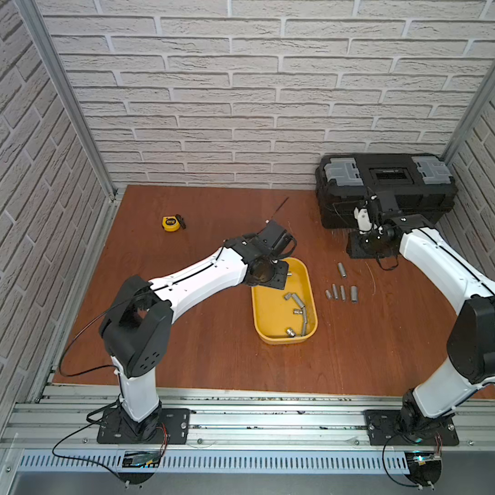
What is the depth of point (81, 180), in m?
1.068
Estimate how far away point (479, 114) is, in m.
0.981
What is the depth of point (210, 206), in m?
1.185
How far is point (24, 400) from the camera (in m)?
0.819
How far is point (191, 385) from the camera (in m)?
0.816
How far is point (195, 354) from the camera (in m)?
0.863
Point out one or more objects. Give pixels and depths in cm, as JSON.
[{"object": "yellow tape measure", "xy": [171, 224], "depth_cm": 110.3}]
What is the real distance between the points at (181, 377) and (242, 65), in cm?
83.6
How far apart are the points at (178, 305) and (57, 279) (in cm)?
63.3
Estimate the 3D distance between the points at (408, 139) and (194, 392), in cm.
104.3
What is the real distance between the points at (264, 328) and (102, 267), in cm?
54.7
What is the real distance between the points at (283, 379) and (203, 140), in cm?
76.2
